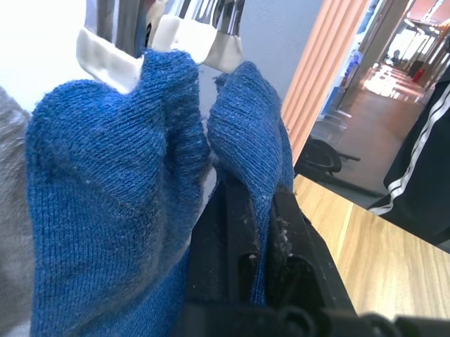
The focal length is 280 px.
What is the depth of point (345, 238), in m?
0.398
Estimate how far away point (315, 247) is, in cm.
6.6
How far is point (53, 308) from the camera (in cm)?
7.8
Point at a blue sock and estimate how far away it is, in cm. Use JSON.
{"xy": [116, 161], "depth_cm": 6.4}
